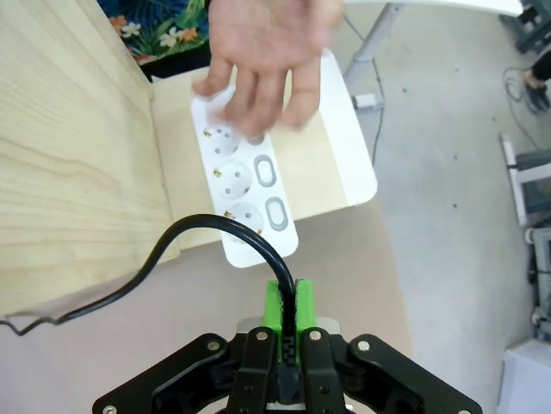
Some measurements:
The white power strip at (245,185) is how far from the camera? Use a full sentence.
Along the camera's viewing axis, the white power strip at (245,185) is 11 inches out.
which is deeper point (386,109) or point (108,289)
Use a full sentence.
Of point (386,109) and point (108,289), the camera is farther from point (386,109).
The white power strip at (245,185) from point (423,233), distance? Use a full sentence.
The direct distance between the white power strip at (245,185) and point (423,233) works out to 50 inches.
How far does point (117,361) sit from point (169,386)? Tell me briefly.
Between point (169,386) and point (117,361), the distance is 14 inches.
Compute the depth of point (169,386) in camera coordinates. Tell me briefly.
In camera coordinates, point (169,386) has a depth of 3 inches.
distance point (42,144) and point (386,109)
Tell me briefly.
As the crow flies, point (42,144) to point (386,109) is 58 inches.
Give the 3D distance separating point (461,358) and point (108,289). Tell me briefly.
The distance of point (461,358) from point (108,289) is about 65 inches.
